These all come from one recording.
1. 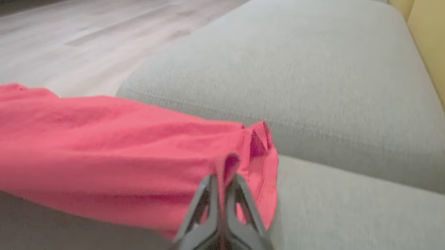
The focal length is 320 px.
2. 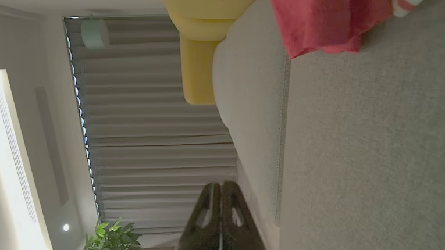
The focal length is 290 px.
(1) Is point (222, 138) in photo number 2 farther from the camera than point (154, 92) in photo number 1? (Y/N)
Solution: Y
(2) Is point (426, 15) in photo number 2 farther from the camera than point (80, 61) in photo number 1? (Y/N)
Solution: N
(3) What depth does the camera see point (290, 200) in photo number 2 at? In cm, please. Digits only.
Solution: 35.1
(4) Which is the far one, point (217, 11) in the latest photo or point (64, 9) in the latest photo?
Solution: point (64, 9) in the latest photo
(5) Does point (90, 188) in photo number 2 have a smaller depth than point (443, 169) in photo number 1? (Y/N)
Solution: N
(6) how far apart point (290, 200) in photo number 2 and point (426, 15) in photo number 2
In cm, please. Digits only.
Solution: 25.1
